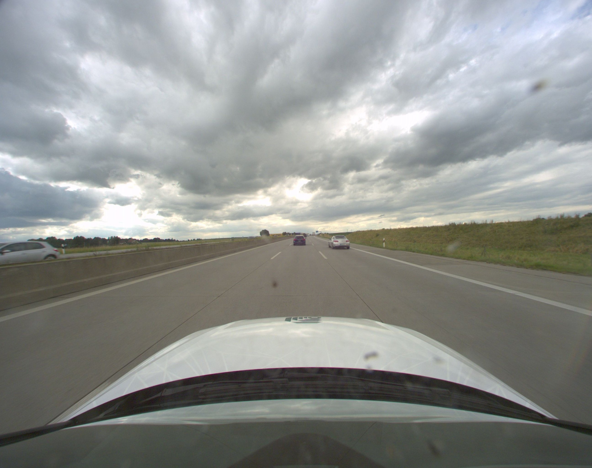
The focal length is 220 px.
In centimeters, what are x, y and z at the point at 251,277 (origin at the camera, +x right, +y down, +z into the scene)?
(-174, 160, 799)

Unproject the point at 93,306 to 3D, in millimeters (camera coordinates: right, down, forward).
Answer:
(-4590, 1619, 4929)

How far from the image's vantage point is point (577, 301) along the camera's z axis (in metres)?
4.76

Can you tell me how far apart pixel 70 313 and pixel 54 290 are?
6.85 ft

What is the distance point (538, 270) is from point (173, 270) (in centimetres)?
1521

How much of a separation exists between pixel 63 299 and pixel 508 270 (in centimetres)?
1447

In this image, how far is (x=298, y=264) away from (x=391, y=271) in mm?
4516

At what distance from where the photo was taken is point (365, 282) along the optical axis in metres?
7.01

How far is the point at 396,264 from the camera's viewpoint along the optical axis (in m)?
11.0

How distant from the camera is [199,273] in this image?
916cm

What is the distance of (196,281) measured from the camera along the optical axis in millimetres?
7448

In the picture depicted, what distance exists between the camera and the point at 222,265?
1151cm

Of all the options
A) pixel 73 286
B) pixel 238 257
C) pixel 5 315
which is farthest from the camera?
pixel 238 257

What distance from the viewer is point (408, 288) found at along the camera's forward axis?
6.06 meters

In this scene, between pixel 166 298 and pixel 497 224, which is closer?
pixel 166 298

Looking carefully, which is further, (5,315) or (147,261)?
(147,261)

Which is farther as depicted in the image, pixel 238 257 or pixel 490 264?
pixel 238 257

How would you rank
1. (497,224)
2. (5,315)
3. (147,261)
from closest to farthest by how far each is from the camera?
(5,315)
(147,261)
(497,224)

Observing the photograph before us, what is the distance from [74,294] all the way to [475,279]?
1199cm

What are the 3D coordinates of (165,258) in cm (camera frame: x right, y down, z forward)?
(-641, 120, 1056)

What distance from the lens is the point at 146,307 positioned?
4840 mm

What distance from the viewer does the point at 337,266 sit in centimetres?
1038

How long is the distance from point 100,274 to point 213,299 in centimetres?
466
